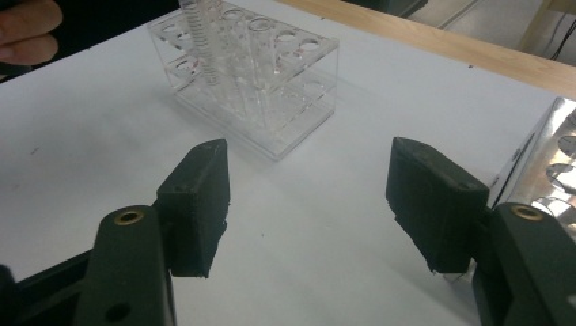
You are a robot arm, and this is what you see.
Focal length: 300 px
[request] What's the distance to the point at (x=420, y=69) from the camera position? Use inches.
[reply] Depth: 12.5 in.
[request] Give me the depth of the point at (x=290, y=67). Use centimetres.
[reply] 20.9 cm, roughly.
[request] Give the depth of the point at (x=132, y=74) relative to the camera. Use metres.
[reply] It's 0.347 m away.
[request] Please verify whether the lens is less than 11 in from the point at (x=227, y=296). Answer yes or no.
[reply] Yes
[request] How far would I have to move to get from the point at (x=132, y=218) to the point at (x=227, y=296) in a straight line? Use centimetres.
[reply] Roughly 12.9 cm in a straight line.
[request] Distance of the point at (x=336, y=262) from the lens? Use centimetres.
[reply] It's 18.9 cm away.
